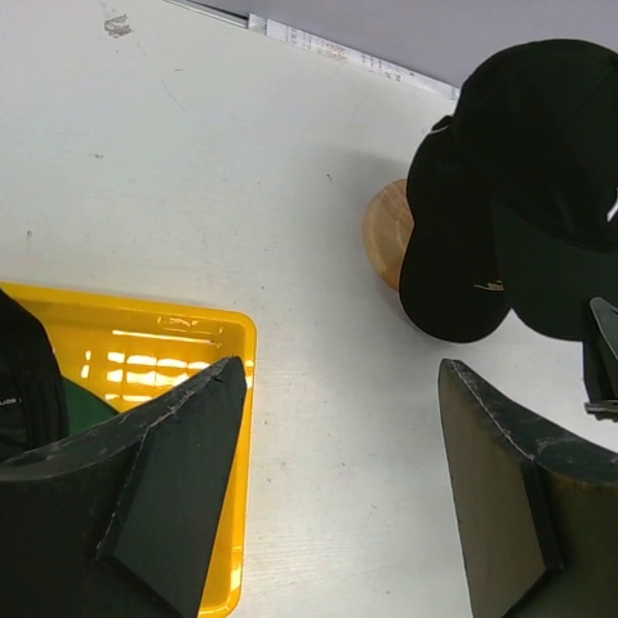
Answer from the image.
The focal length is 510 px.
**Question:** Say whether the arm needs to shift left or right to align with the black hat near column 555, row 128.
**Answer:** right

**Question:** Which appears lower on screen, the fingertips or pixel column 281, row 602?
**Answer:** pixel column 281, row 602

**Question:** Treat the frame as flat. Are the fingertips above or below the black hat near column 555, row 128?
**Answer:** below

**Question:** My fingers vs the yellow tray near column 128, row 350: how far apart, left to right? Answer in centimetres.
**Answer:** left 20.4 cm

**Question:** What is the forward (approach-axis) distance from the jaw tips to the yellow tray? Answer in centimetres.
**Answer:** 18.0 cm

